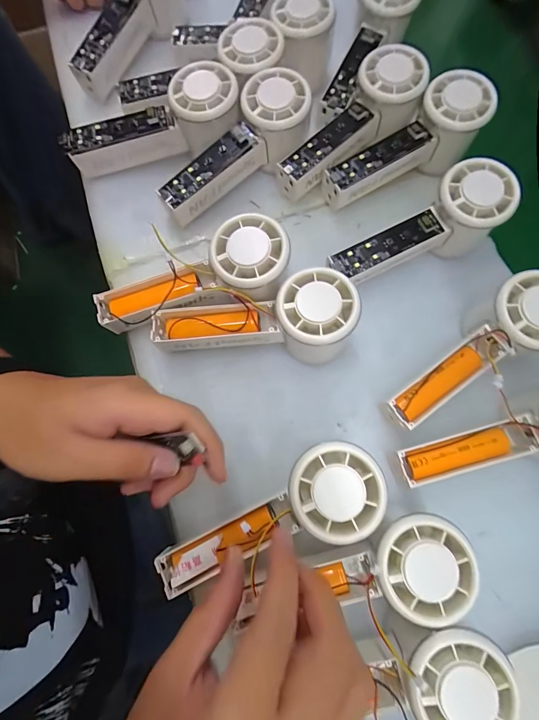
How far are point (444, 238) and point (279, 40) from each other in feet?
0.717

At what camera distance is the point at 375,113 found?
30.3cm

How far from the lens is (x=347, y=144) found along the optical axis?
0.308 meters

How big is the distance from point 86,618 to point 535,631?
13.20 inches

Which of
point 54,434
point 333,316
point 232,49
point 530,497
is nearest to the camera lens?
point 54,434

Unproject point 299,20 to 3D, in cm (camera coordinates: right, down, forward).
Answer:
(2.6, -30.1, 31.0)

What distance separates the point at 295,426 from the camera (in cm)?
27.7

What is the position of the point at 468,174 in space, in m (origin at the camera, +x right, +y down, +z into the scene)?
(0.154, -0.143, 0.270)

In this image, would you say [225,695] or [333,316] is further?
[333,316]

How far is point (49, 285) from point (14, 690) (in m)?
1.114

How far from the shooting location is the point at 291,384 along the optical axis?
0.920 feet

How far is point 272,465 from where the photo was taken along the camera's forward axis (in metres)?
0.271

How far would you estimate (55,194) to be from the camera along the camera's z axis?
86.7 centimetres

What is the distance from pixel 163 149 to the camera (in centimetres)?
31.5

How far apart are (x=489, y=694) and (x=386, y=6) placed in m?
0.522

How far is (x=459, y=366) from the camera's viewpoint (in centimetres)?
26.2

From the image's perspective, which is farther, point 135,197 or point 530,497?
point 135,197

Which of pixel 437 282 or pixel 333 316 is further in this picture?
pixel 437 282

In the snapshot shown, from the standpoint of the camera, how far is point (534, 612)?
0.793 ft

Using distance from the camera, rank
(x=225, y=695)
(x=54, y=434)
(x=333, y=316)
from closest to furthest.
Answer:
(x=225, y=695) < (x=54, y=434) < (x=333, y=316)

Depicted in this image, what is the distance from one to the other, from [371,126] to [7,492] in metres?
0.407

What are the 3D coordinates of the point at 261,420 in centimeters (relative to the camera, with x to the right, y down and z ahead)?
(-0.6, 4.8, 27.8)

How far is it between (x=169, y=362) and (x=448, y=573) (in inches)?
9.25
